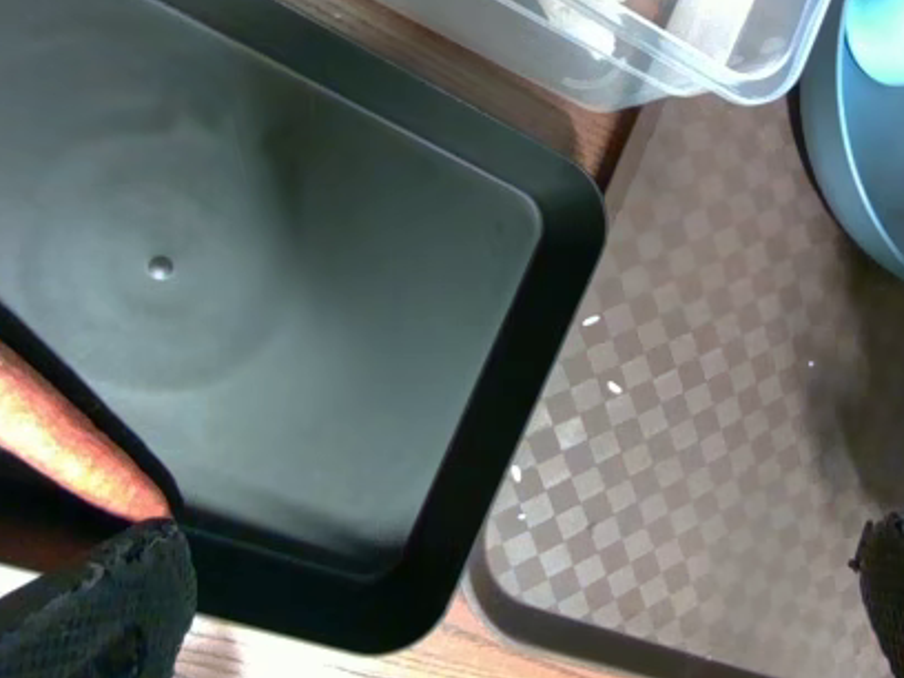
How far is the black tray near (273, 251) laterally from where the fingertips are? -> 90 mm to the left
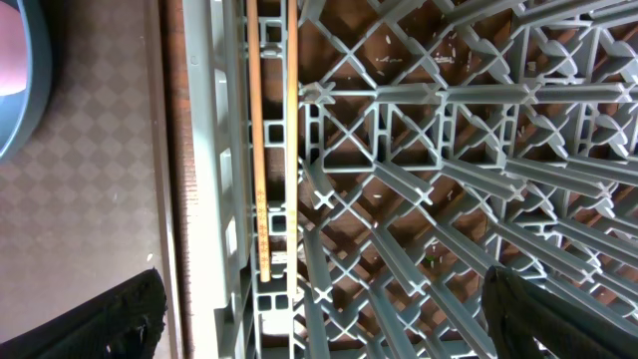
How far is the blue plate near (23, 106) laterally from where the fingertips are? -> 161 mm to the left
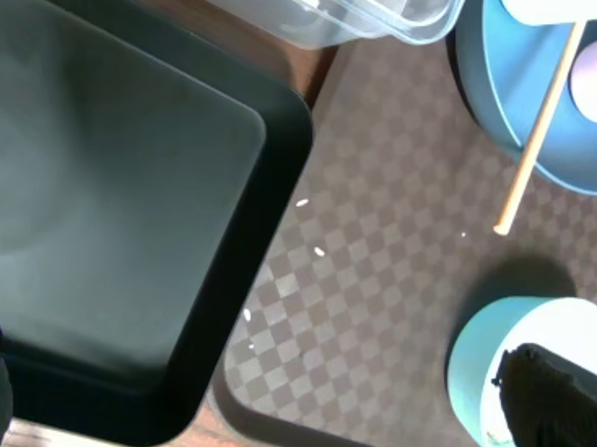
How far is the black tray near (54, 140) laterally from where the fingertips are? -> 96 mm to the left
